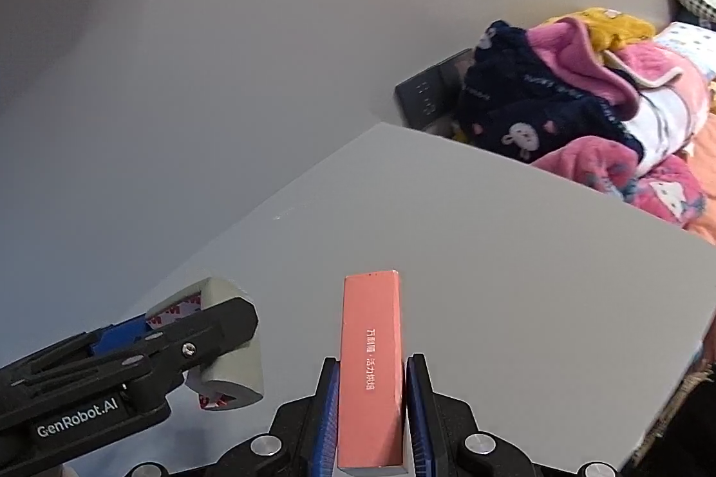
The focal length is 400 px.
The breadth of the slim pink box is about 1.9 centimetres.
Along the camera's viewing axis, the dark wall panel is 57.2 centimetres out.
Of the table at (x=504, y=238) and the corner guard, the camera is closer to the corner guard.
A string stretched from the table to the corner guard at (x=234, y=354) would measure 24.4 centimetres.
